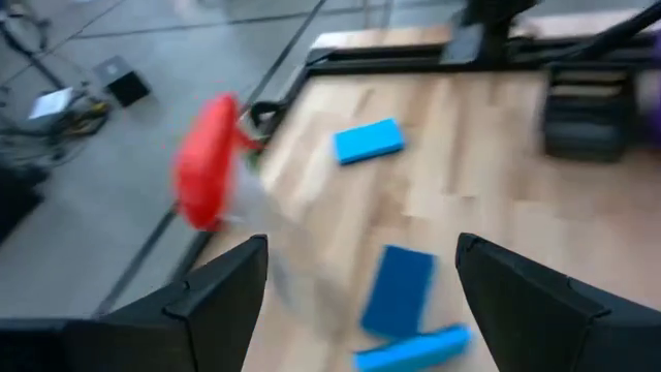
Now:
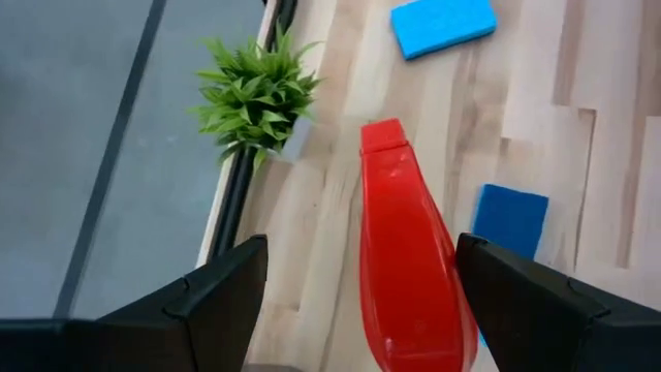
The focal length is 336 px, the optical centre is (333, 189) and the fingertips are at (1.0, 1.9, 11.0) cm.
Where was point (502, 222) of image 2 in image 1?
[397, 274]
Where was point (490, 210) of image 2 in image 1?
[389, 264]
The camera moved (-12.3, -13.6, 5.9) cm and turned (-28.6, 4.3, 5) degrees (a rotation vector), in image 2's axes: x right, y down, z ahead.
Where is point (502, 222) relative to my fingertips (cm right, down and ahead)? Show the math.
Same point in image 1: (397, 274)
Lens distortion: small
Without the rotation = (397, 274) rotated by (28.6, -4.3, -5) degrees = (371, 98)
Parallax in x = 371 - 502 = -131 px
Pixels from centre = 371 - 333 = 38 px
Depth = (focal length × move right - pixels from centre × move ahead) / parallax = (336 × (-12.3) - 38 × 5.9) / (-131) = (-4132.8 - 224.2) / (-131) = -4357 / (-131) = 33.3 cm
Right of the camera = (x - centre x) × depth / focal length = (502 - 333) × 33.3 / 336 = 16.7 cm
Down from the camera = (y - centre y) × depth / focal length = (222 - 189) × 33.3 / 336 = 3.3 cm
Offset = (right, down, depth) - fingertips = (16.7, 3.3, 33.3) - (1.0, 1.9, 11.0) = (15.7, 1.4, 22.3) cm
Would the fingertips close on that exact spot? no
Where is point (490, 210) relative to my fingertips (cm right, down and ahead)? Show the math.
Same point in image 1: (389, 264)
Lens distortion: small
Without the rotation = (389, 264) rotated by (28.6, -4.3, -5) degrees = (363, 89)
Parallax in x = 363 - 490 = -127 px
Pixels from centre = 363 - 333 = 30 px
Depth = (focal length × move right - pixels from centre × move ahead) / parallax = (336 × (-12.3) - 30 × 5.9) / (-127) = (-4132.8 - 177) / (-127) = -4309.8 / (-127) = 33.9 cm
Right of the camera = (x - centre x) × depth / focal length = (490 - 333) × 33.9 / 336 = 15.8 cm
Down from the camera = (y - centre y) × depth / focal length = (210 - 189) × 33.9 / 336 = 2.1 cm
Offset = (right, down, depth) - fingertips = (15.8, 2.1, 33.9) - (1.0, 1.9, 11.0) = (14.8, 0.2, 22.9) cm
Would the fingertips close on that exact spot? no
